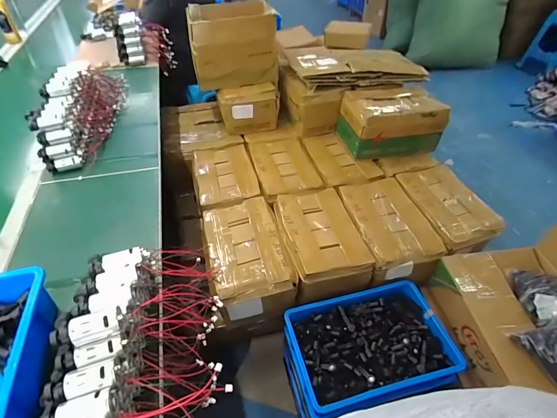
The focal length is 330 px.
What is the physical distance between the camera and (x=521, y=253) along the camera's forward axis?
1.063 meters

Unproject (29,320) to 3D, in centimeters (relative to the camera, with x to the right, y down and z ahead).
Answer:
(-37.2, 16.6, 48.9)

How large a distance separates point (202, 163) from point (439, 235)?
91.4 centimetres

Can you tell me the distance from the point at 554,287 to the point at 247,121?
1195 millimetres

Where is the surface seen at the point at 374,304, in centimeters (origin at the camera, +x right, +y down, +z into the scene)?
(28.8, 28.7, 101.1)

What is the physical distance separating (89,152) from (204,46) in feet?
2.156

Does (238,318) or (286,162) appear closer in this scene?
(238,318)

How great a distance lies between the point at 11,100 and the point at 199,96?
908 mm

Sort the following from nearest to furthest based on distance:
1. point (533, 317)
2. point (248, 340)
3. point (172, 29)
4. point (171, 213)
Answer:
point (533, 317), point (248, 340), point (171, 213), point (172, 29)

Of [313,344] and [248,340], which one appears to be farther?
[248,340]

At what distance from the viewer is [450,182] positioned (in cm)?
126.3

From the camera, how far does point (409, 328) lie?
3.222ft

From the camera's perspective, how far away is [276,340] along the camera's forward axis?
117.3 centimetres

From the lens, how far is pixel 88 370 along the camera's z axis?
1.309 feet

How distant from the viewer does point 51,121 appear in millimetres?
851

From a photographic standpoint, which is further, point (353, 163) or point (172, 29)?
point (172, 29)

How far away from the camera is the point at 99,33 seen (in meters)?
1.651

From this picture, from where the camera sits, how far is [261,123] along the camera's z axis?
150.3cm

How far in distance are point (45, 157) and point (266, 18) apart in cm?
89.9

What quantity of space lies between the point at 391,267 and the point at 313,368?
1.244 feet

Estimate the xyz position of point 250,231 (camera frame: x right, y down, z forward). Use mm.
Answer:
(-92, 73, 1078)

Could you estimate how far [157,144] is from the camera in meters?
0.997

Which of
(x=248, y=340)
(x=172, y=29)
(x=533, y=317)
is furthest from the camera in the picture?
(x=172, y=29)
